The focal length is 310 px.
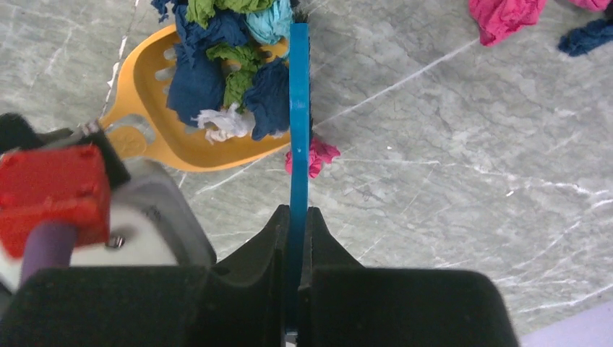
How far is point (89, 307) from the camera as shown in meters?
0.031

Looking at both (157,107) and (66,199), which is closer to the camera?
(66,199)

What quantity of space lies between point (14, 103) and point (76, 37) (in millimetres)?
91

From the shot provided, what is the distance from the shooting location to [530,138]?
256mm

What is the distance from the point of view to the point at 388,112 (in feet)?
0.807

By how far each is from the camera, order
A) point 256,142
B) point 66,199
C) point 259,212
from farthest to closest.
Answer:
point 259,212, point 256,142, point 66,199

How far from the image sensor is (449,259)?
0.353m

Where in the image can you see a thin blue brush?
(299, 108)

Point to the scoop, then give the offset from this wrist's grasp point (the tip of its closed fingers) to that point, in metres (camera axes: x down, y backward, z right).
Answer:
(196, 152), offset (-0.033, -0.083, -0.080)

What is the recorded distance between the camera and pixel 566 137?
0.836ft

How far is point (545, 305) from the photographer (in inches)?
15.99

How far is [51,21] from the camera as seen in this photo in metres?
0.212

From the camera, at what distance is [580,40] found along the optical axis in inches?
7.77

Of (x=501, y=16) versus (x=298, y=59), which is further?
(x=501, y=16)

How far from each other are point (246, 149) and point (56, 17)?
0.505 feet

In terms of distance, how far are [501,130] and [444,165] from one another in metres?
0.052

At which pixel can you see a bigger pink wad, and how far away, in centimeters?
[503,16], 17.9 centimeters

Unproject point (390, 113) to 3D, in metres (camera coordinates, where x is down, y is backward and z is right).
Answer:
(-0.046, -0.246, 0.062)

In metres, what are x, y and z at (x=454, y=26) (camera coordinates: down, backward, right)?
(-0.097, -0.206, 0.094)
